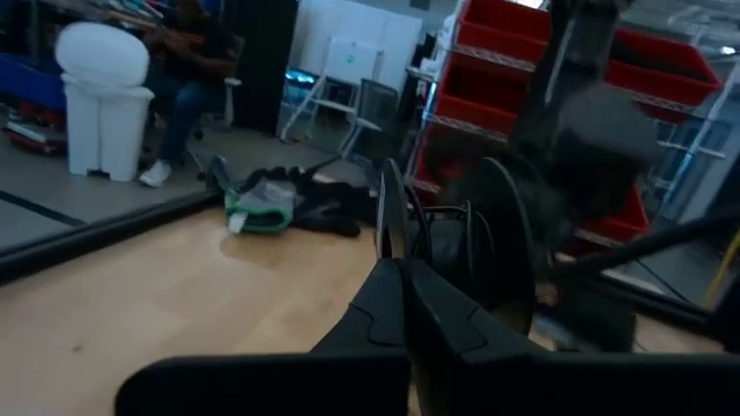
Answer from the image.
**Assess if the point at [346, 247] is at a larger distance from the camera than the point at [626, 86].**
nope

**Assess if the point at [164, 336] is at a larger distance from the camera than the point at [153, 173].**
nope

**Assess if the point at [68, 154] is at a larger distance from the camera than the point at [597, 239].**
yep

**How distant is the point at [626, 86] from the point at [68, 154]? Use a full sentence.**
The point at [626, 86] lies at a distance from the point at [68, 154] of about 10 feet.

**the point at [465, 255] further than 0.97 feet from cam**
nope

